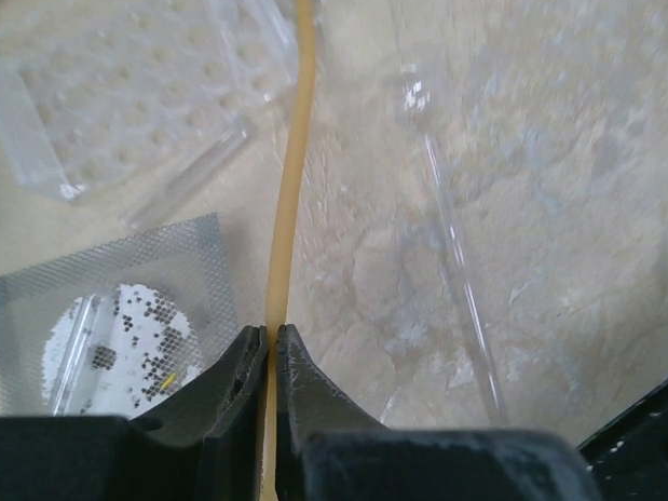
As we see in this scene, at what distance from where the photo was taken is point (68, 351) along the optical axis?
21.3 centimetres

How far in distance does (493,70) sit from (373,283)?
0.119 meters

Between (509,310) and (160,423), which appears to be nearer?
(160,423)

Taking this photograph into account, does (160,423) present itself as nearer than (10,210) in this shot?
Yes

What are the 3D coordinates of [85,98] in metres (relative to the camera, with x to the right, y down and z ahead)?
(-0.126, -0.077, 0.226)

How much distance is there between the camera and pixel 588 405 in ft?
0.713

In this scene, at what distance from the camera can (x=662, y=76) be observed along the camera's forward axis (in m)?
0.234

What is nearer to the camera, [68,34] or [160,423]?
[160,423]

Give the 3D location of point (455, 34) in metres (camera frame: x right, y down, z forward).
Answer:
(0.059, -0.106, 0.234)

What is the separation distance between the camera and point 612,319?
0.222 meters

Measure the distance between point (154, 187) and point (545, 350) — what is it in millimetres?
200

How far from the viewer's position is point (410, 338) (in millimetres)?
218

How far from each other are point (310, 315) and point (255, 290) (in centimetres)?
2.9

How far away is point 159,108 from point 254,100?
48 mm

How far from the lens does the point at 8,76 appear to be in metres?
0.227

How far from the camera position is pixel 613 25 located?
236 mm

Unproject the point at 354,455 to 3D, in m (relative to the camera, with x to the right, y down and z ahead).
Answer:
(0.001, 0.014, 0.032)

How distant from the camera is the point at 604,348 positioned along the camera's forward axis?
0.220 m

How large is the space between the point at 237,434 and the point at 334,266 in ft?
0.483

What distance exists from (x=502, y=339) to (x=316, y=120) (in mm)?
135

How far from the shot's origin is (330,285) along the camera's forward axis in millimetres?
220
